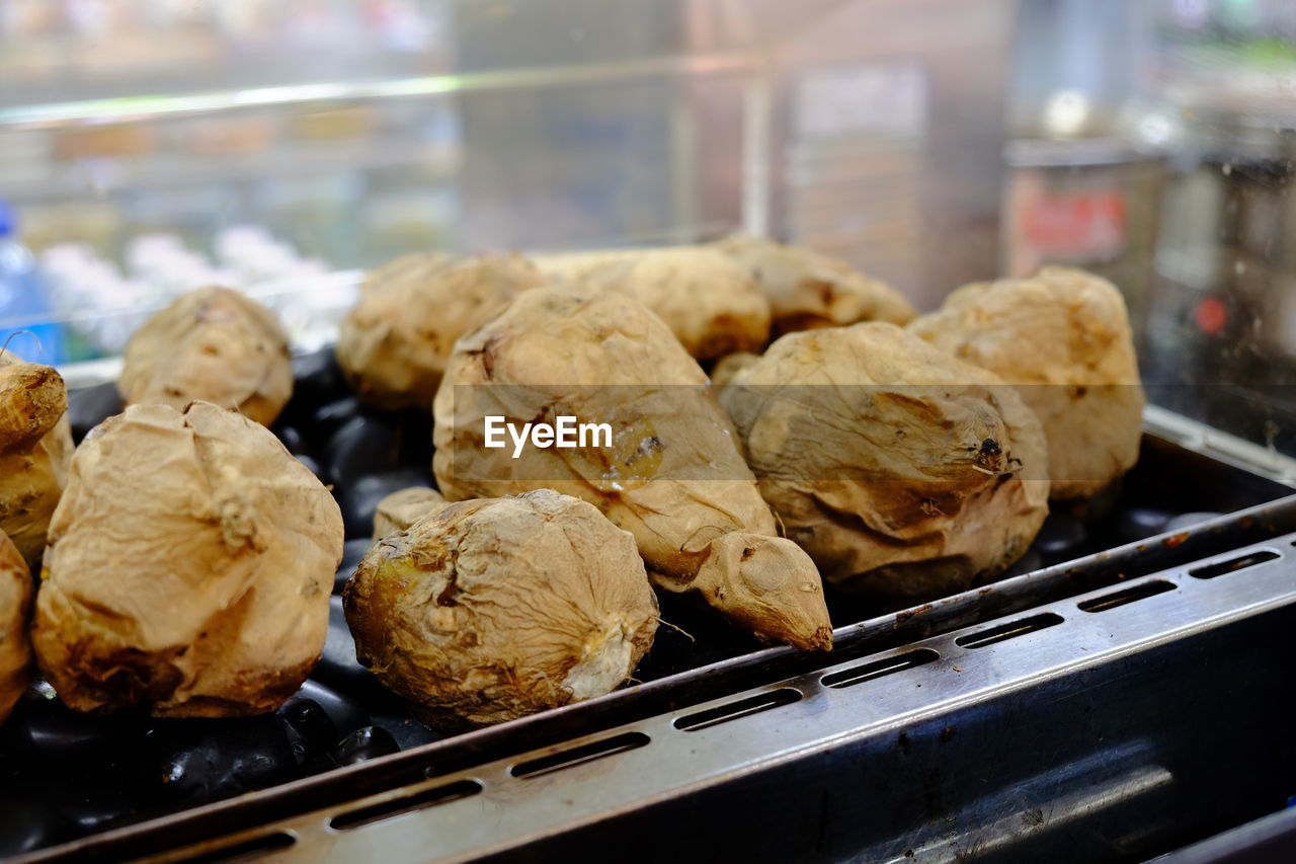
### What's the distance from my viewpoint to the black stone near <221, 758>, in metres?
It's about 0.534m away.

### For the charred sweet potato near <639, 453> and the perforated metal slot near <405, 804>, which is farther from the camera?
Probably the charred sweet potato.

